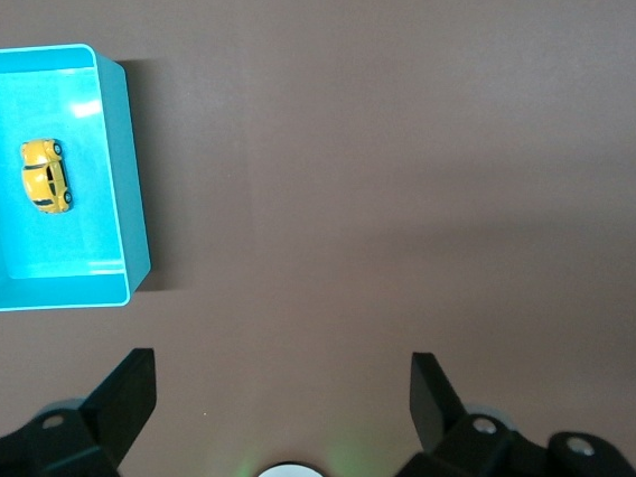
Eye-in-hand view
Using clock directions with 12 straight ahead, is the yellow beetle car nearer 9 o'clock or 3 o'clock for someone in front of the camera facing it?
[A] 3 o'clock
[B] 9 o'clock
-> A
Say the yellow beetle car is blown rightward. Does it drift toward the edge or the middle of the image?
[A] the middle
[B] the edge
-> A
